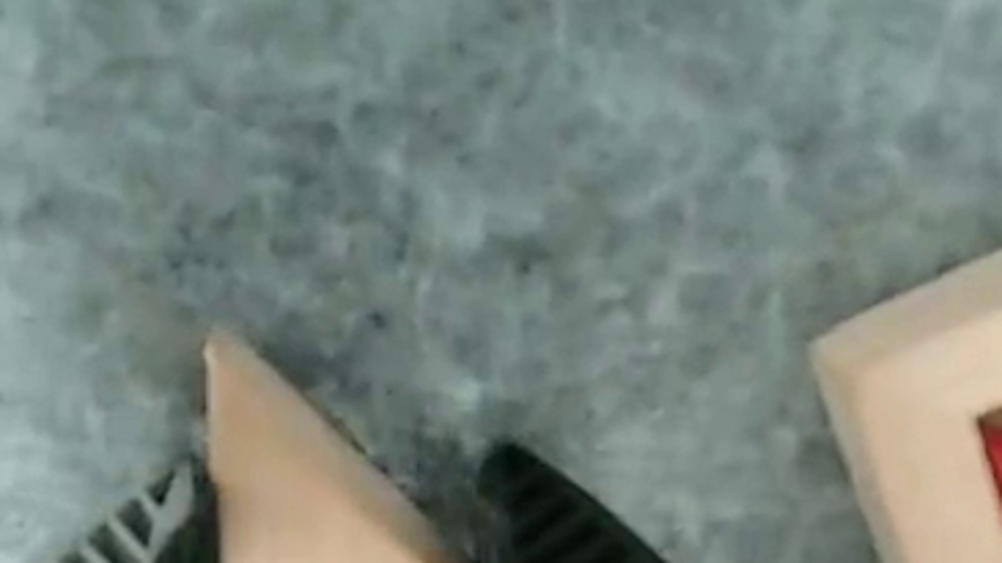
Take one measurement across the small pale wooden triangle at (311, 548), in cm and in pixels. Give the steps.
Real span: about 2.0 cm
Edge pixels: (221, 550), (443, 546)
Span in the image = sqrt((443 - 221)^2 + (550 - 546)^2) = 222 px
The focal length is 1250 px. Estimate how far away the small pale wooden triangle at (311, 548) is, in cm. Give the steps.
Distance = focal length * real span / span in the image = 1250 * 2.0 / 222 = 11.3 cm
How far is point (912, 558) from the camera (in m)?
0.112
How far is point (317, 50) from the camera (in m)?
0.099
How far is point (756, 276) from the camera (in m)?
0.107
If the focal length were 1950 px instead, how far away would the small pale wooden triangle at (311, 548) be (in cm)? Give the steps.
Distance = focal length * real span / span in the image = 1950 * 2.0 / 222 = 17.6 cm
